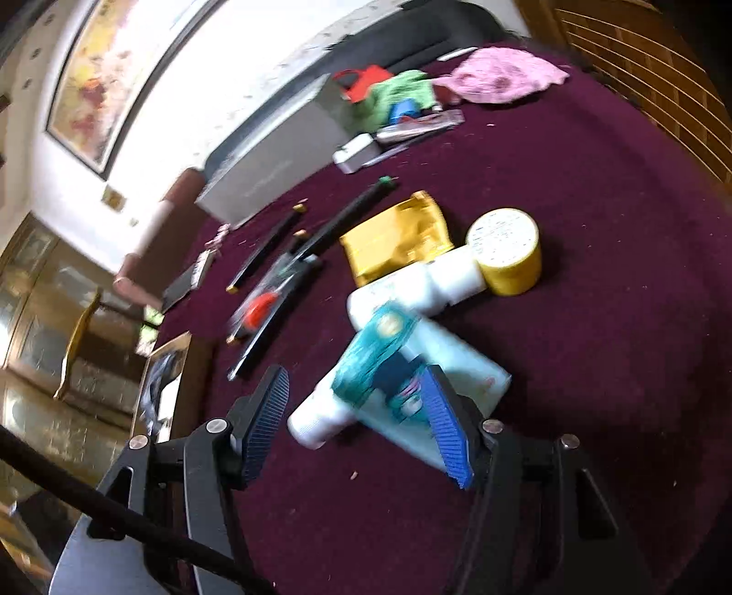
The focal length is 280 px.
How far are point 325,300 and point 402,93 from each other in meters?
0.328

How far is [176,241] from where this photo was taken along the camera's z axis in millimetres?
1359

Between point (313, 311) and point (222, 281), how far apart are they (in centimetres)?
24.6

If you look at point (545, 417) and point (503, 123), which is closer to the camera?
point (545, 417)

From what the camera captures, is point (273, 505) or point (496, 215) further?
point (273, 505)

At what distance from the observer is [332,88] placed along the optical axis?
1.159ft

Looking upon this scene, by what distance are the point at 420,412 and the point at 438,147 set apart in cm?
25.2

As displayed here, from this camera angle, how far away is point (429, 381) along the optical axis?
10.0 centimetres

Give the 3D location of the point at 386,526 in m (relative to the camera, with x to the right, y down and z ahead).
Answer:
(0.019, 0.126, 0.119)

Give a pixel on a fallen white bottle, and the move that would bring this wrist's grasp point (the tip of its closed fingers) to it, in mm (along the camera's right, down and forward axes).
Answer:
(316,419), offset (-22, 32, 24)

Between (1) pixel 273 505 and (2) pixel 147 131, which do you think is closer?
(1) pixel 273 505

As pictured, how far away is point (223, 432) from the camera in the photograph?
2.74 inches

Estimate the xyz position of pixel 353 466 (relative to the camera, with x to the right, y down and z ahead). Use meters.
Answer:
(0.001, 0.101, 0.151)

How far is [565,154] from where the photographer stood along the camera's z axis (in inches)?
5.98

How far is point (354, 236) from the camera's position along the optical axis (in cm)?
20.9

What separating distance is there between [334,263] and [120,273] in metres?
1.421

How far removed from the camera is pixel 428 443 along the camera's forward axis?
4.43 inches

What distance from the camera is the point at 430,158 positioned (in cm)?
24.7

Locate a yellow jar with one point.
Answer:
[508, 256]

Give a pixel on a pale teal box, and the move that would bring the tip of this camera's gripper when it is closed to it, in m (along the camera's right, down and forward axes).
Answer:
(467, 366), offset (0.050, -0.007, -0.013)

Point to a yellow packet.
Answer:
[398,238]
